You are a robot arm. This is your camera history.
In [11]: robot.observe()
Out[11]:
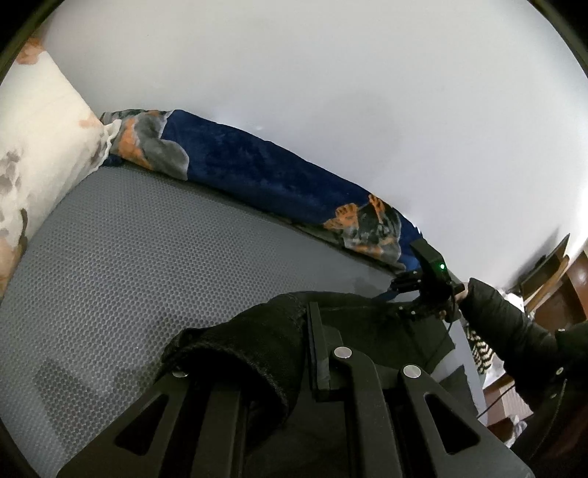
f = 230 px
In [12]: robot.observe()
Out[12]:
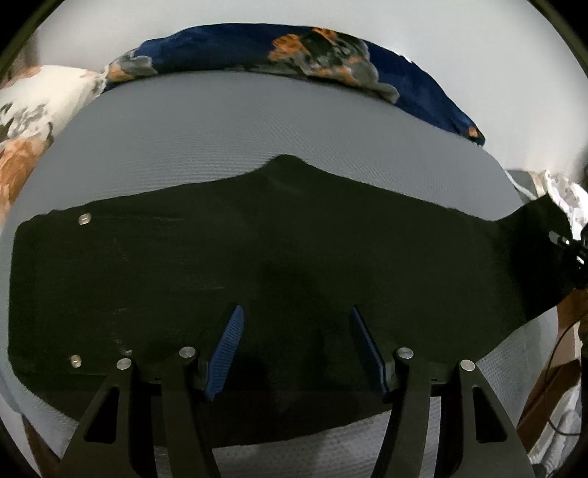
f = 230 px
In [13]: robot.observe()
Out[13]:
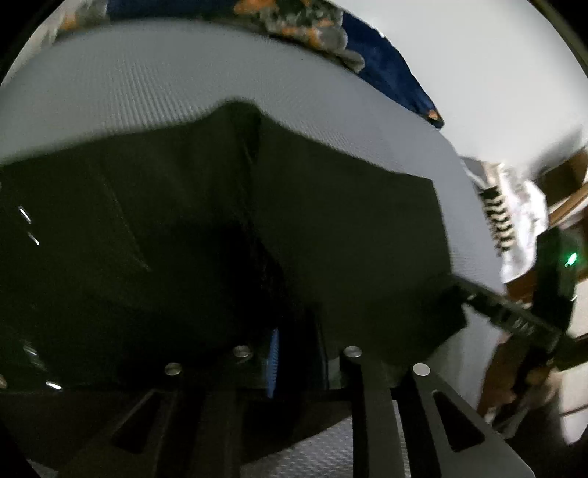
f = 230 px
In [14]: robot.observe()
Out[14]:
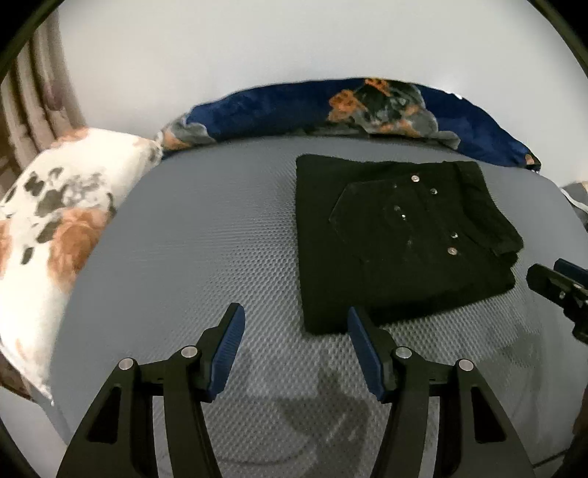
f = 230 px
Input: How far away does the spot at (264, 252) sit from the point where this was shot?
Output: 31.9 centimeters.
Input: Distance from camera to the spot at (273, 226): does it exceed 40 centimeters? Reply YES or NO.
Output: NO.
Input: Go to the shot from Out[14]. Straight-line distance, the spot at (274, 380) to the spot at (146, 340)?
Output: 19.8 centimeters.
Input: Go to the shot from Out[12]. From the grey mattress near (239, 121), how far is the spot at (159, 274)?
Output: 21.9 centimeters.
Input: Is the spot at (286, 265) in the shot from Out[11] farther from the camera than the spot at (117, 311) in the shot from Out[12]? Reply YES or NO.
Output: YES.
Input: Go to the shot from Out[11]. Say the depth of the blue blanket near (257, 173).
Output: 32.3 centimeters.
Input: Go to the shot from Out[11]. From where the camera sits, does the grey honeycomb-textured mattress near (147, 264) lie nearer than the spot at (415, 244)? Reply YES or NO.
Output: YES.
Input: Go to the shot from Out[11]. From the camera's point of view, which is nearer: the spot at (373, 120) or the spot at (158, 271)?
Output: The spot at (158, 271).
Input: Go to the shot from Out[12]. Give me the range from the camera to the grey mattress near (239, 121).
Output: 25.9 centimeters.
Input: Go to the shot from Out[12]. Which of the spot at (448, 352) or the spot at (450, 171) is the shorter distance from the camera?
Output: The spot at (448, 352).
